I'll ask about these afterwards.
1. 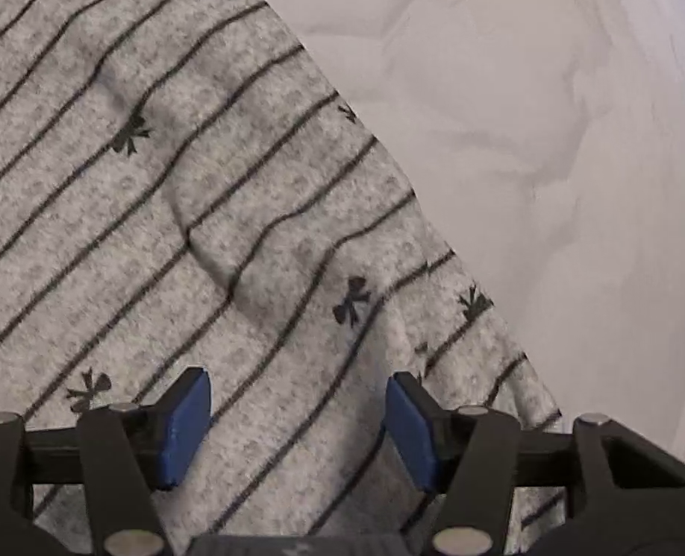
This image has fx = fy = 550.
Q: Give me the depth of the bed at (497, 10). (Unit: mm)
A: Its depth is about 324 millimeters.
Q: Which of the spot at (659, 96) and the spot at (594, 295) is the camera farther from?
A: I'd go with the spot at (659, 96).
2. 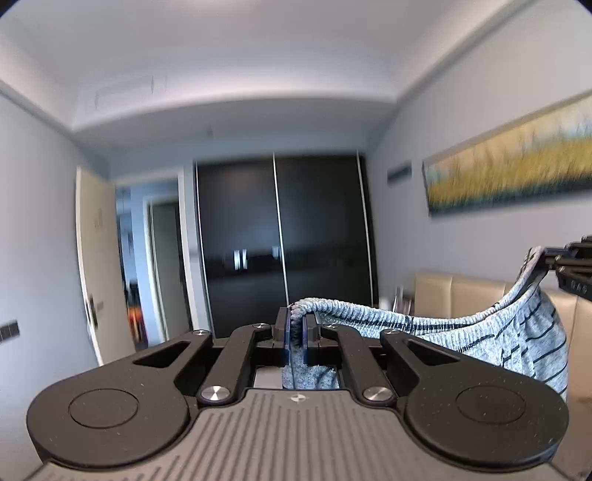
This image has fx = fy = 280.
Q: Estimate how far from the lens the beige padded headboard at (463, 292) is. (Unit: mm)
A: The beige padded headboard at (463, 292) sits about 1452 millimeters away.
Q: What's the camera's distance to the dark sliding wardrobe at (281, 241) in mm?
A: It's 2693 millimeters away.
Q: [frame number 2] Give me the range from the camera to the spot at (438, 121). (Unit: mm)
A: Close to 1579 millimeters.
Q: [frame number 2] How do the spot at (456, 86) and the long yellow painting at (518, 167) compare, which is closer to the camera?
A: That would be the long yellow painting at (518, 167).
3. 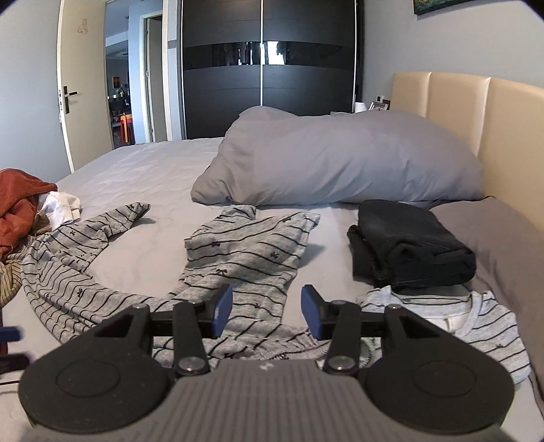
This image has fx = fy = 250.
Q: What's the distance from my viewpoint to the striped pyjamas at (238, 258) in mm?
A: I'd say 423 millimeters.
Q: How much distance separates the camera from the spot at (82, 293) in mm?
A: Depth: 353 millimeters.
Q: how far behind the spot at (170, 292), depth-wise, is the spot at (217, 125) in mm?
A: The spot at (217, 125) is 1916 millimeters farther back.
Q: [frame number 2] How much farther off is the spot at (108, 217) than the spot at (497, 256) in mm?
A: Roughly 919 millimeters.
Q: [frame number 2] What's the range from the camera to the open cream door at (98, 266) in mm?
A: About 1906 millimeters from the camera.
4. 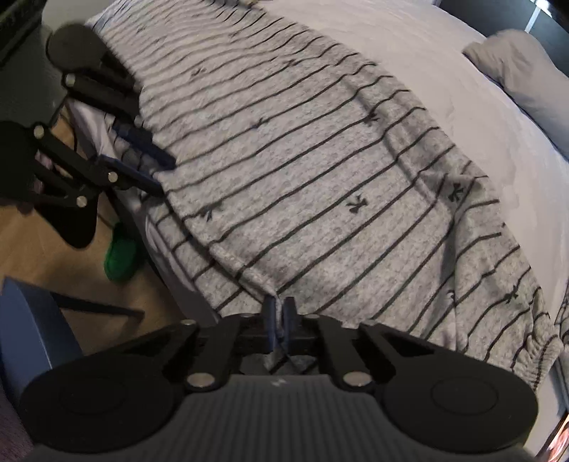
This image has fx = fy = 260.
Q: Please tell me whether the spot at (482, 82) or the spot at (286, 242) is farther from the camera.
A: The spot at (482, 82), by depth.
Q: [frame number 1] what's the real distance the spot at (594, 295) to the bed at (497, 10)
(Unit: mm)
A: Close to 190 millimeters.
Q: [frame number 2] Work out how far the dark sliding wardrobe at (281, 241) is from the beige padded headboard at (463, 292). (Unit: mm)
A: About 1731 millimeters apart.
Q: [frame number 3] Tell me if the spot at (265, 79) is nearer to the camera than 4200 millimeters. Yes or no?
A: yes
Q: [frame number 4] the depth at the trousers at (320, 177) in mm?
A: The trousers at (320, 177) sits about 197 millimeters away.
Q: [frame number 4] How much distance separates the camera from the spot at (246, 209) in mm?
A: I'd say 179 millimeters.
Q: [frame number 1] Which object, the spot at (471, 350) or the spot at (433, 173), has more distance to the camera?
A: My answer is the spot at (433, 173).
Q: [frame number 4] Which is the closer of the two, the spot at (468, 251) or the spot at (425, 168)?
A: The spot at (468, 251) is in front.
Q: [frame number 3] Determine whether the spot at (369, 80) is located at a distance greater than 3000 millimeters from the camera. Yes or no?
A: no
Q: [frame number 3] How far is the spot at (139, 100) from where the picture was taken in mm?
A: I'd estimate 3037 millimeters.
